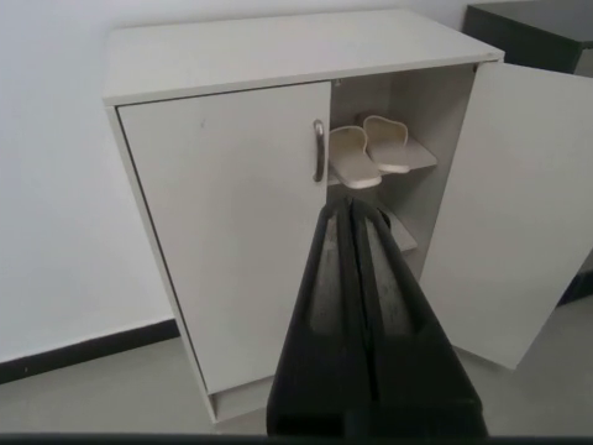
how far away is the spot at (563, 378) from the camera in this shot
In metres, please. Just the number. 0.985
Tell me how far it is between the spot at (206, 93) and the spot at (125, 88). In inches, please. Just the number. 3.1
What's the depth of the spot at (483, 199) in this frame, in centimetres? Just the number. 64.7
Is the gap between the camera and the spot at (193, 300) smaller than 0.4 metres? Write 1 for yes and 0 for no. 0
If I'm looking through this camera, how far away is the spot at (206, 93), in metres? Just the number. 0.437
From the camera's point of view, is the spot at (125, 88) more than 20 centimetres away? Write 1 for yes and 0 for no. 1
